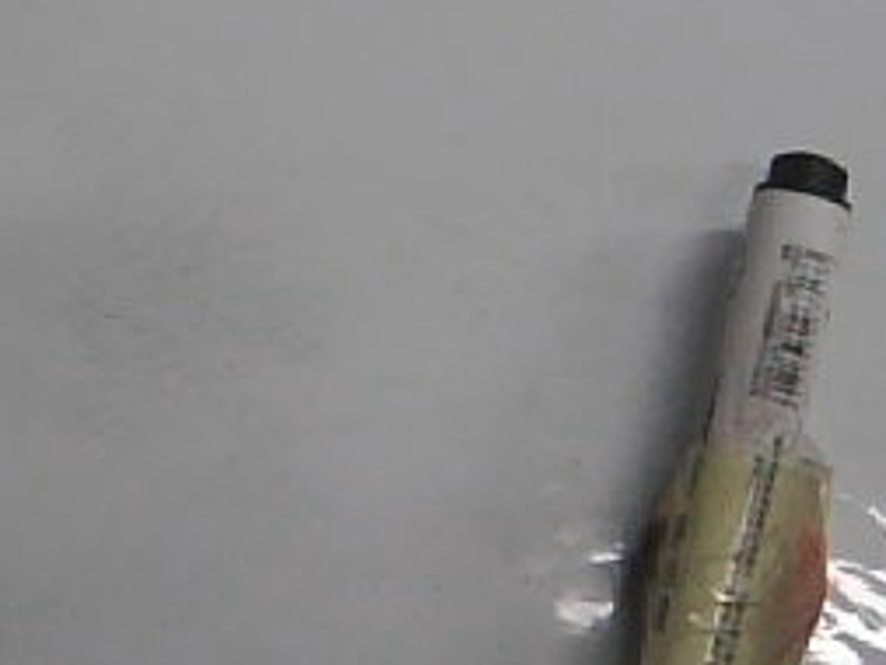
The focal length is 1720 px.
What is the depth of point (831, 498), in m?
0.289
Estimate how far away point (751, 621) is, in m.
0.261
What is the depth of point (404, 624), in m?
0.283
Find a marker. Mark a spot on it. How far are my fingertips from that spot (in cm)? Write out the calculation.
Where the fingertips would meet: at (437, 659), depth ≈ 11.6 cm
Marker: at (740, 554), depth ≈ 26.3 cm
Ahead = object depth - fingertip depth = 26.3 - 11.6 = 14.7 cm
Right of the fingertips ≈ 4.5 cm
Down from the fingertips ≈ 2.6 cm
Straight-line distance = sqrt(ahead^2 + right^2 + down^2) = sqrt(14.7^2 + 4.5^2 + 2.6^2) = 15.6 cm
